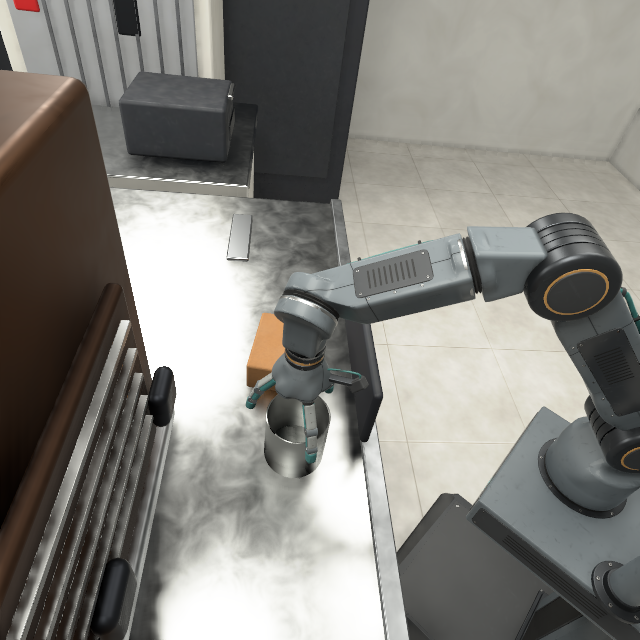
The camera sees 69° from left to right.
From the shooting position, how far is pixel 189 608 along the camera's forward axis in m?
0.672

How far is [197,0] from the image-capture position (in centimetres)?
196.1

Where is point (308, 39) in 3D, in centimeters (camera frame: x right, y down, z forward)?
(-6.2, -150.8, 251.0)

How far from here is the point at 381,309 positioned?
1.894ft

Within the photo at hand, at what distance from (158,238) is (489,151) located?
3.769 metres

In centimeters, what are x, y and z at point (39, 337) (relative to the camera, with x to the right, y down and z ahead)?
(-23.1, 1.4, 38.4)

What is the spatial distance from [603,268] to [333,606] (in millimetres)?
592

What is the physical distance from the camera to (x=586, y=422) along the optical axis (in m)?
0.848

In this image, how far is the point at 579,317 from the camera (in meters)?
0.552

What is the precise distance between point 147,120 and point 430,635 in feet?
6.424

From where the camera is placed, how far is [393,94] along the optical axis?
12.625 feet

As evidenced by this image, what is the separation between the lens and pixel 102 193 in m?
0.511

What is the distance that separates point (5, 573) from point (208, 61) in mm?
2279

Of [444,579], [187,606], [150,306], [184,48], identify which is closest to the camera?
[187,606]

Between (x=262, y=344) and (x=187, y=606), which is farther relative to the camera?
(x=262, y=344)

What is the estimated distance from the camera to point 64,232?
0.422 metres

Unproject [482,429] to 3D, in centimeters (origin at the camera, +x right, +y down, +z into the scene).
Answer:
(70.9, 47.8, 203.6)

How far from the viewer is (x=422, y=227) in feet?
10.390

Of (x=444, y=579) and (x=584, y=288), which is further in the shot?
(x=444, y=579)

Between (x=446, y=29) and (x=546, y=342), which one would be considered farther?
(x=446, y=29)

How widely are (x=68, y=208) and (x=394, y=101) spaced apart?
3.955 metres

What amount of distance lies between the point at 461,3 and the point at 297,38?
5.530 feet

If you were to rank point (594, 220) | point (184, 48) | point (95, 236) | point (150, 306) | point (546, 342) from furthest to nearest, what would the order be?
1. point (594, 220)
2. point (546, 342)
3. point (184, 48)
4. point (150, 306)
5. point (95, 236)
